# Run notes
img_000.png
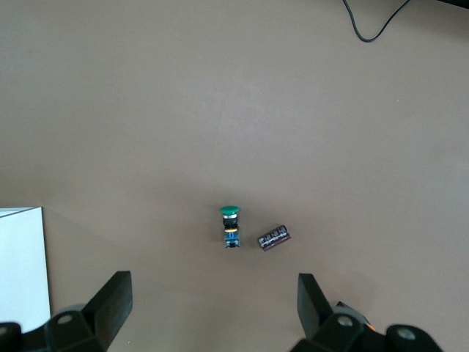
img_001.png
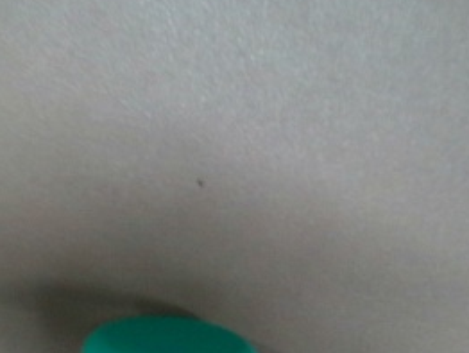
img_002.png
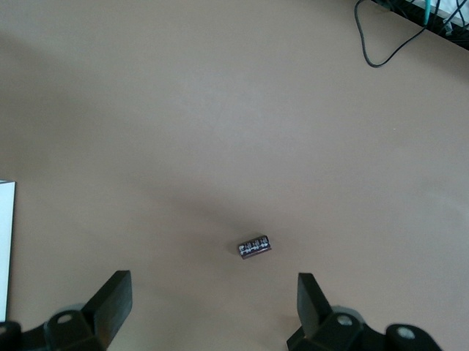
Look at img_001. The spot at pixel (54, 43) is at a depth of 15.9cm.
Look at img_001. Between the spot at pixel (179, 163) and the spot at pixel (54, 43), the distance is 3.9cm.
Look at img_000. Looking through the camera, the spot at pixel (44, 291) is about 59.2cm away.
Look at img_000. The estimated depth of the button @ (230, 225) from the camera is 55.2cm.
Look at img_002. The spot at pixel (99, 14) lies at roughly 52.7cm from the camera.
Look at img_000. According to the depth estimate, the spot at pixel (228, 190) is 58.2cm from the camera.
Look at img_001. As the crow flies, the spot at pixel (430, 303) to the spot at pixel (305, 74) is 6.2cm.
